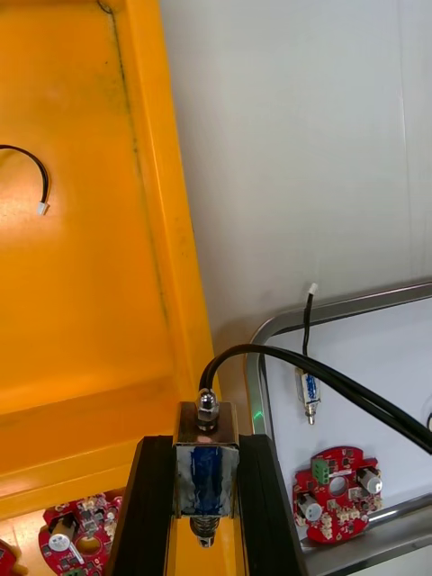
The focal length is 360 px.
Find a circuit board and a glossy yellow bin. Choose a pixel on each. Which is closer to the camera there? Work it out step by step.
Circuit board: at (335, 497), depth ≈ 32.7 cm
Glossy yellow bin: at (103, 319), depth ≈ 26.4 cm
Comparison: 26.4 < 32.7
Closer: glossy yellow bin
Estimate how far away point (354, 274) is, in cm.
30.5
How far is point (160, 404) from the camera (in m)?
0.25
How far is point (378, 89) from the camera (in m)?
0.28
